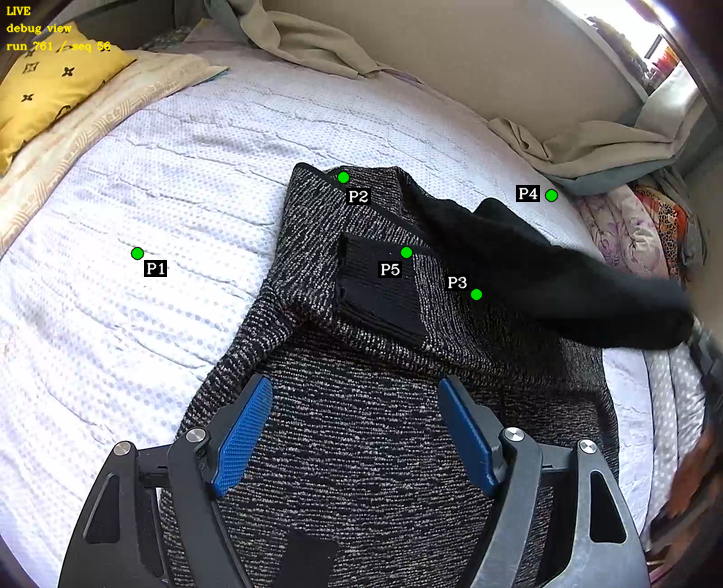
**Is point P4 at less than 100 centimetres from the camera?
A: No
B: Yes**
B

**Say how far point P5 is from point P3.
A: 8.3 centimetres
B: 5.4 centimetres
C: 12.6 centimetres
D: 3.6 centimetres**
A

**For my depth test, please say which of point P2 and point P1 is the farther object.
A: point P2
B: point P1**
A

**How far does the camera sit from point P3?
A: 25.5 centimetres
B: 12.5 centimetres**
A

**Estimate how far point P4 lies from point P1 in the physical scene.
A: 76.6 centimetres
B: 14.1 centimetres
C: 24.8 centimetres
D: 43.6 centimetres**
A

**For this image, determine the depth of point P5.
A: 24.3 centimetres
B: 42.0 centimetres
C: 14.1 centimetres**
A

